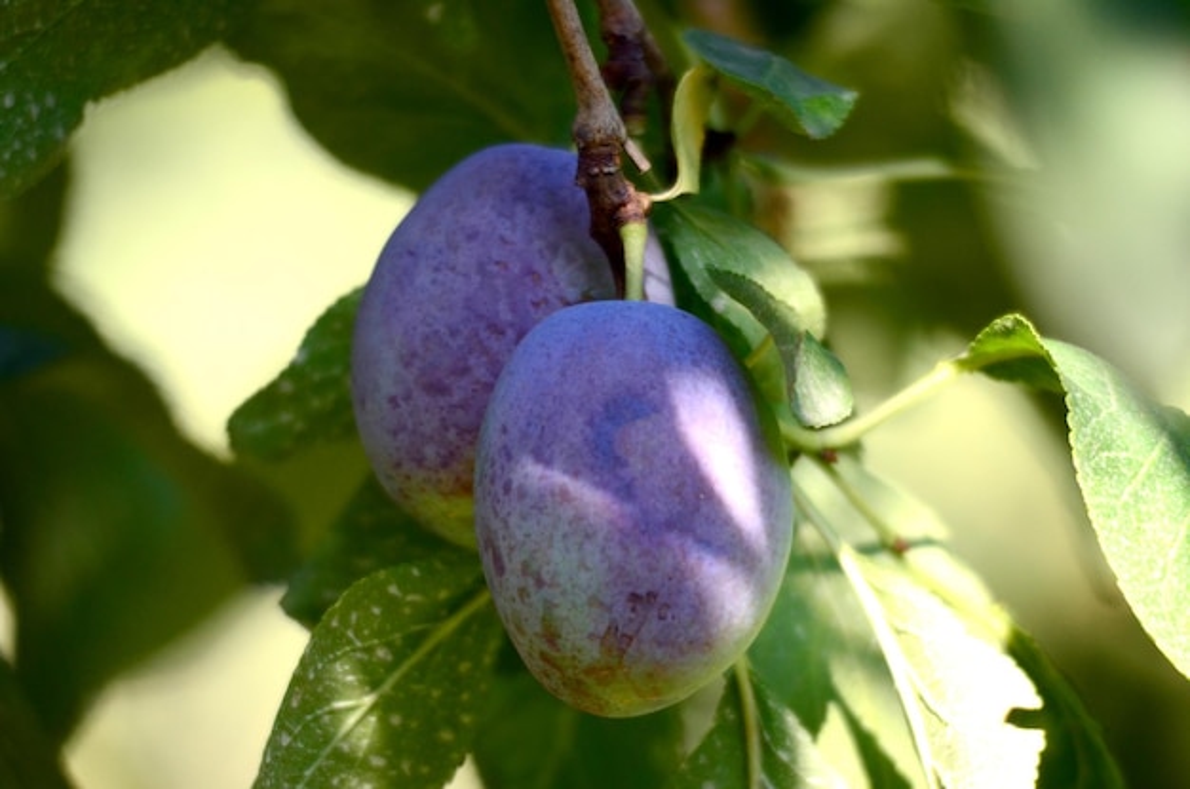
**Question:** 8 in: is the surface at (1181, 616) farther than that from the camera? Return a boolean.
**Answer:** true

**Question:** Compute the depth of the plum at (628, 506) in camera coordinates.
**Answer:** The depth is 25.8 cm.

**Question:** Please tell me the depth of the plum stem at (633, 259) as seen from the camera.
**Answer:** Maybe 28.1 cm.

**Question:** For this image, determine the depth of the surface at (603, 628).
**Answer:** Depth: 25.8 cm.

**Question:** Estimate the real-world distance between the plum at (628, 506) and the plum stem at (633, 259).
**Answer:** ~3.7 cm

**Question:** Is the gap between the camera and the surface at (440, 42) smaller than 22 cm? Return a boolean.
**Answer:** false

